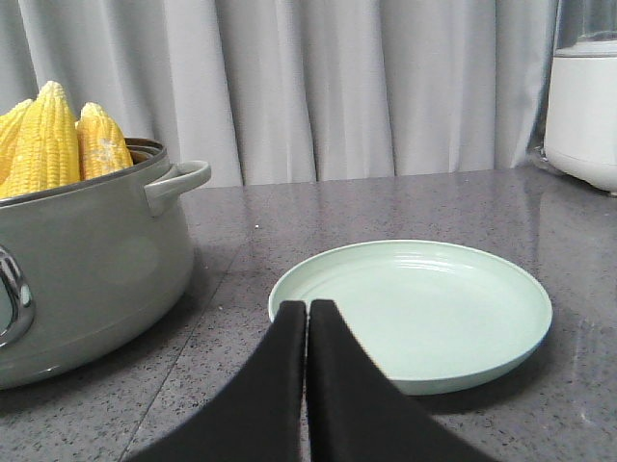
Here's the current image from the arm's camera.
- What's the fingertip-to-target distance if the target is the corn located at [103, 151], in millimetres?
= 355
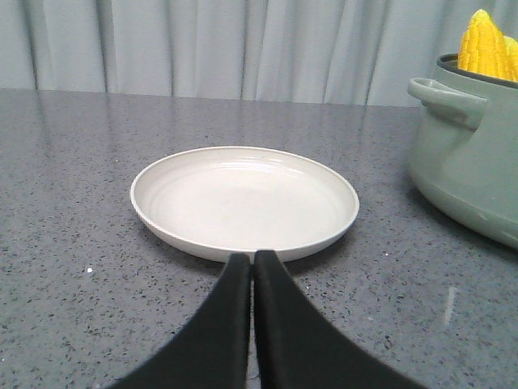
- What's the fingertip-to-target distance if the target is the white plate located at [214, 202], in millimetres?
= 252
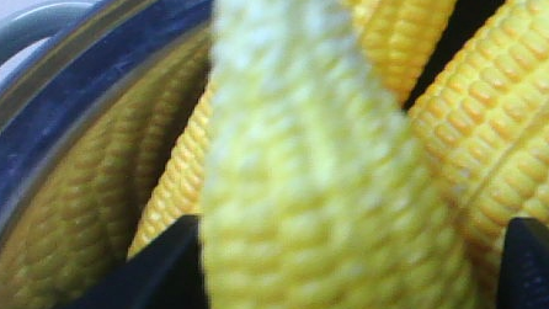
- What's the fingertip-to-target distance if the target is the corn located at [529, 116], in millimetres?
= 43
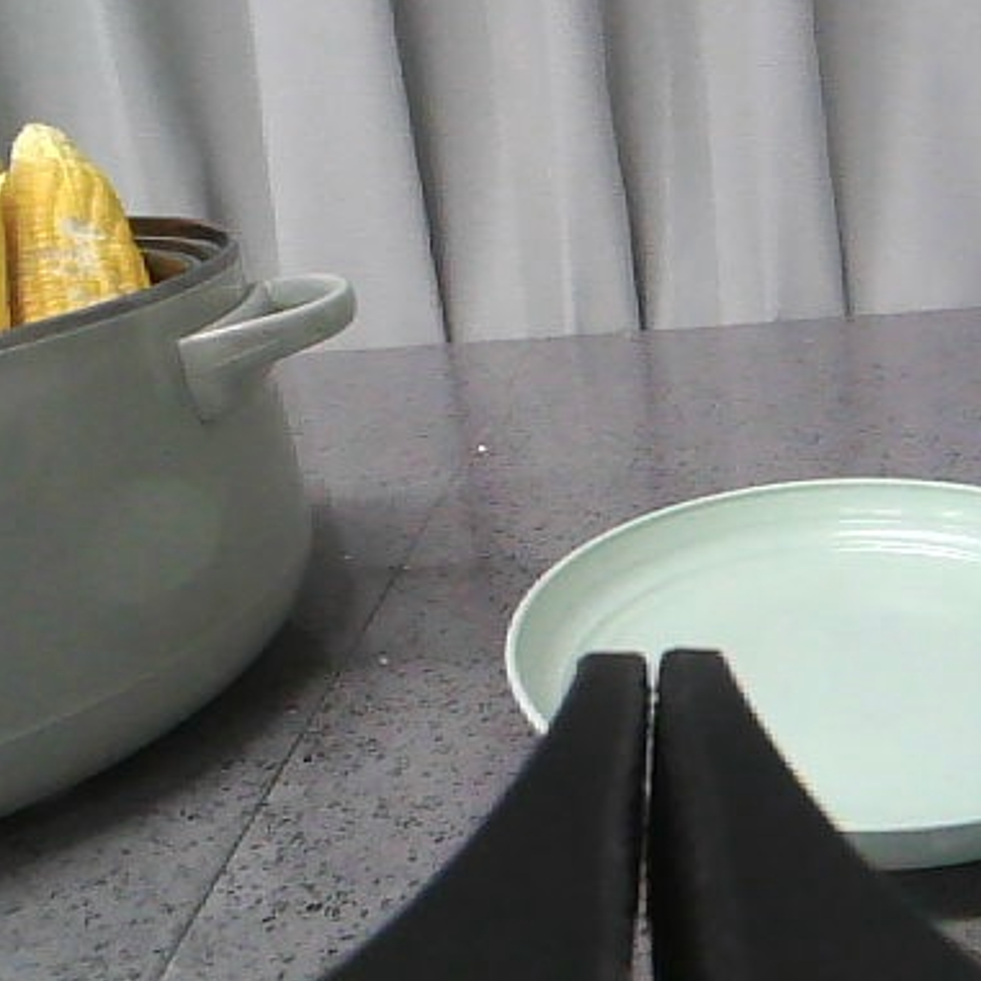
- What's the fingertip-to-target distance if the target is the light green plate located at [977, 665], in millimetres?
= 273
